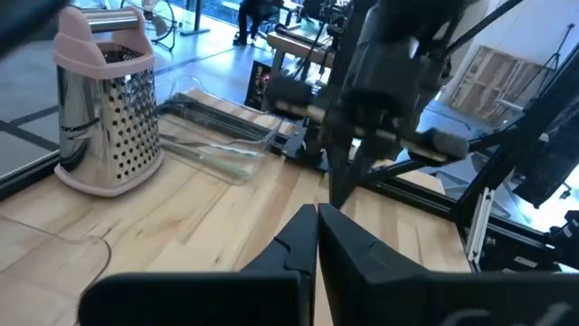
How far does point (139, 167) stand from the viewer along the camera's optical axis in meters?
0.475

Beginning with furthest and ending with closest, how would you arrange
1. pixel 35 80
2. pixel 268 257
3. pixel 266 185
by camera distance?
pixel 35 80 > pixel 266 185 > pixel 268 257

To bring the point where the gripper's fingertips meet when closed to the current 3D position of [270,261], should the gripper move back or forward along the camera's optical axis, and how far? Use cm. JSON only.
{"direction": "back", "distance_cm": 4.6}

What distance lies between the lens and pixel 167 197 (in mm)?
487

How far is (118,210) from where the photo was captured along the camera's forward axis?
43.9 centimetres

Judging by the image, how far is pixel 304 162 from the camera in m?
0.665

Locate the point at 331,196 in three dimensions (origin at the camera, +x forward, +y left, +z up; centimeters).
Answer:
(26.3, -3.6, -2.8)

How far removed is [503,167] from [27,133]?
2339 millimetres

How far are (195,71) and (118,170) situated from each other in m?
3.047

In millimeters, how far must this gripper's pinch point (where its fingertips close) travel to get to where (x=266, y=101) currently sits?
176

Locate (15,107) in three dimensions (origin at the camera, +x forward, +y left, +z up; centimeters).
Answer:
(191.9, 182.3, 38.7)

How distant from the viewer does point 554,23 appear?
3764 mm

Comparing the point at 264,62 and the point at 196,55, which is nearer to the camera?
the point at 264,62

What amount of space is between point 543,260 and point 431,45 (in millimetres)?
666

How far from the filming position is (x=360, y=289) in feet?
0.197

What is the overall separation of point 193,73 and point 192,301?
338.3 centimetres

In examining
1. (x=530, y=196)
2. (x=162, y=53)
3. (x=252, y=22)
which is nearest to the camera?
(x=530, y=196)

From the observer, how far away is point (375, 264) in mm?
62

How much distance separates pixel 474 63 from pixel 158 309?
5.312 m

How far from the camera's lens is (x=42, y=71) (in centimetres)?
237.6

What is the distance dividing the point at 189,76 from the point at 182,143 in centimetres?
269.4

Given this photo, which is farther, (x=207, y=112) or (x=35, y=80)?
(x=35, y=80)

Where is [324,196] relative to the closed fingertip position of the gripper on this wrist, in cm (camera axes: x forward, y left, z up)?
(49.6, -5.8, -4.5)

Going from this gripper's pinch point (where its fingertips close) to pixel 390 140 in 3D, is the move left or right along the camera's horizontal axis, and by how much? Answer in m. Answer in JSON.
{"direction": "right", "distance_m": 0.076}

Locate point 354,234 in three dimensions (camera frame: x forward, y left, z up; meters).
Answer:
(0.078, -0.017, -0.018)

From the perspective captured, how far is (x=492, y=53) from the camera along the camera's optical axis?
13.700 ft

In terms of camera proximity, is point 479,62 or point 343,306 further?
point 479,62
